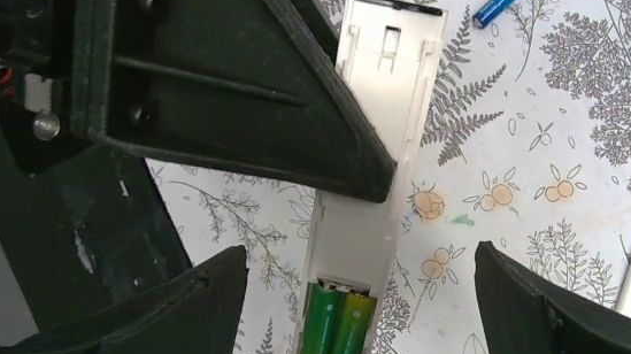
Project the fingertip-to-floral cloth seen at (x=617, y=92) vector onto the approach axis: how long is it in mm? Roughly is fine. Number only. 135
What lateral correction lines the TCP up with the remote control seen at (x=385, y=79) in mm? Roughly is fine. right by 7
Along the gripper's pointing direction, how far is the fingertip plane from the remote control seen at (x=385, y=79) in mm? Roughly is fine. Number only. 26
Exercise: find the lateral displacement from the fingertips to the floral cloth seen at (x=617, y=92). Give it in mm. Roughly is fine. right by 149
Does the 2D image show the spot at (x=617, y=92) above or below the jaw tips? above
